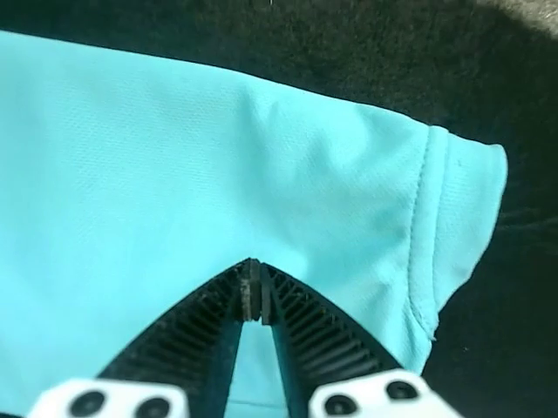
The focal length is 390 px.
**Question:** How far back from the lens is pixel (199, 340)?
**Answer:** 9.3 centimeters

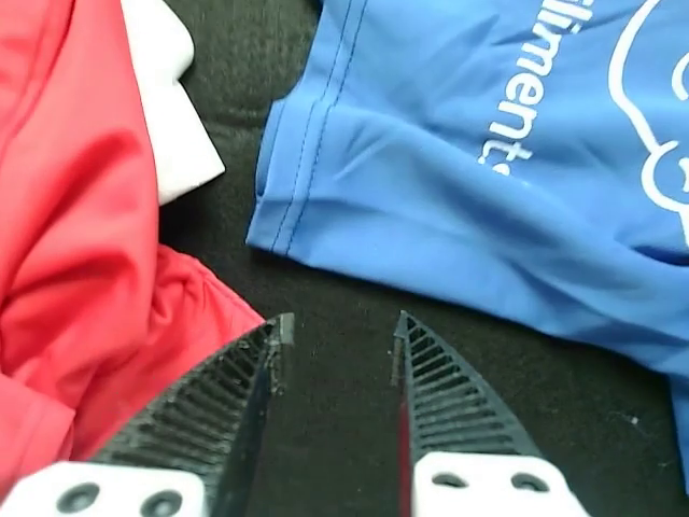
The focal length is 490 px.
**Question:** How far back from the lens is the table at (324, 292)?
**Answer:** 20.0 centimeters

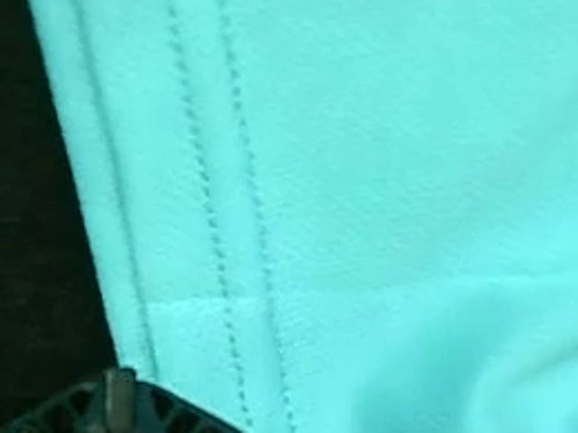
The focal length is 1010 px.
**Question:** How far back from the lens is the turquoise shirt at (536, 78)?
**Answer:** 14.2 centimeters

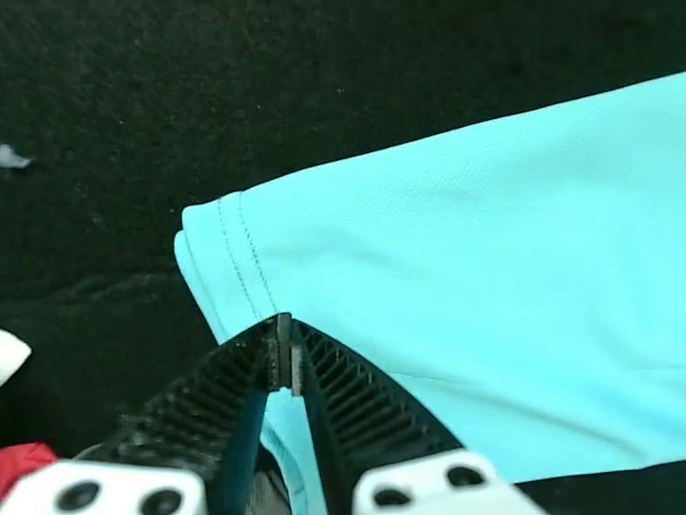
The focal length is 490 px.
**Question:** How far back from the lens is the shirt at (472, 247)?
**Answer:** 15.9 centimeters

